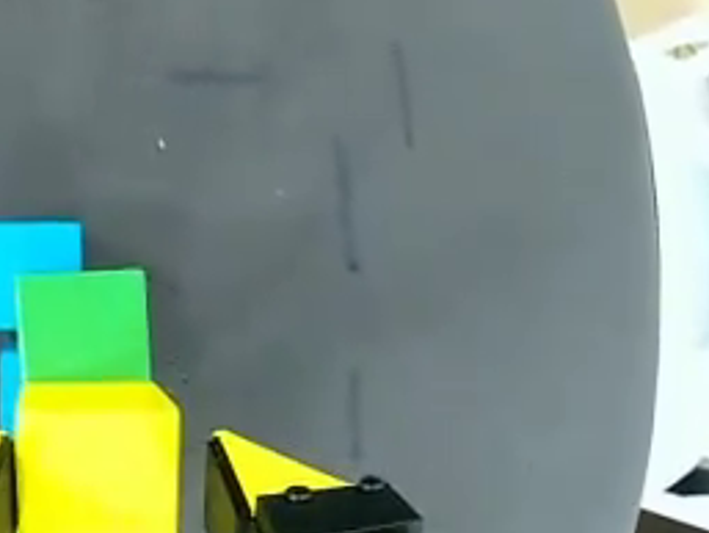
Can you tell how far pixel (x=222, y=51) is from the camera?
approx. 19.1 cm
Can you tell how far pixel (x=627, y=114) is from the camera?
approx. 29.6 cm
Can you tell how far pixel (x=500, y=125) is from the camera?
approx. 24.8 cm
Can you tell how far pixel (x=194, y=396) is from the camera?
approx. 18.5 cm
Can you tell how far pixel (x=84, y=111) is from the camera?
approx. 16.9 cm
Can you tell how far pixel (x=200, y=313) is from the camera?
approx. 18.6 cm
